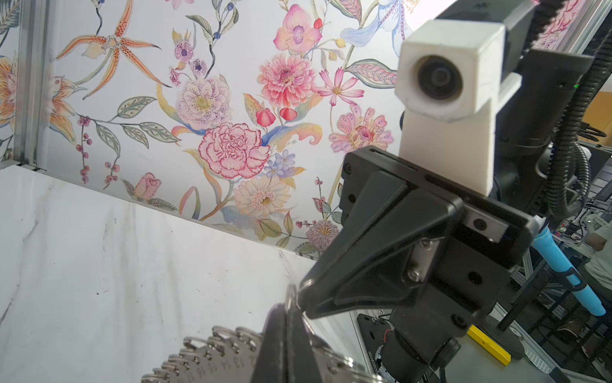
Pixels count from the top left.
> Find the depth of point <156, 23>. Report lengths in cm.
Around 48.8 cm.
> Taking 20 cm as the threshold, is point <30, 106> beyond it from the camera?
Yes.
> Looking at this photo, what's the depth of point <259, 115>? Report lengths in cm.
It's about 58.3 cm away.
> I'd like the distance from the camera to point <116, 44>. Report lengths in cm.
49.1 cm from the camera.
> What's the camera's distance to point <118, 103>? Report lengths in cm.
Somewhere near 53.2 cm.
